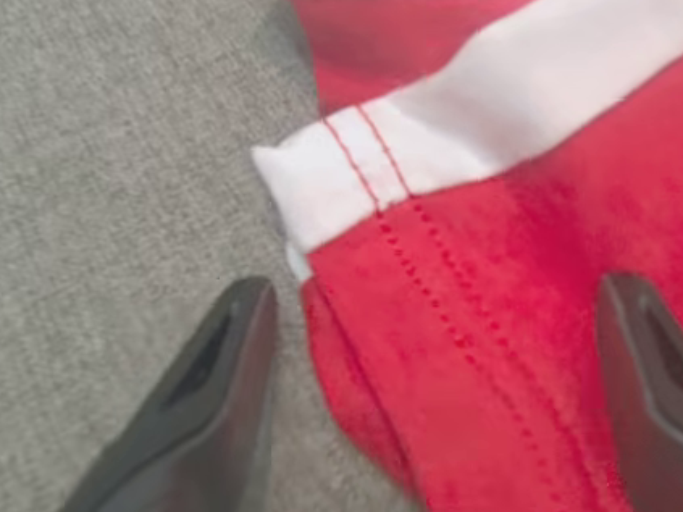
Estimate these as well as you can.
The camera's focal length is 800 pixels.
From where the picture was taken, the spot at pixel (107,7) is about 5.9in away.
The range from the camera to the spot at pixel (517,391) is 4.0in.
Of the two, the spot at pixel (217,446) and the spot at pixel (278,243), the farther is the spot at pixel (278,243).
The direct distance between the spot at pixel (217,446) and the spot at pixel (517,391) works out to 1.5in.
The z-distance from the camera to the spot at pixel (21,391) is 4.5in.
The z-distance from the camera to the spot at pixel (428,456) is 3.9in.
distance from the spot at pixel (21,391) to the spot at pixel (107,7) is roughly 2.9in
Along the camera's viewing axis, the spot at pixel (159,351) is 4.6in out.
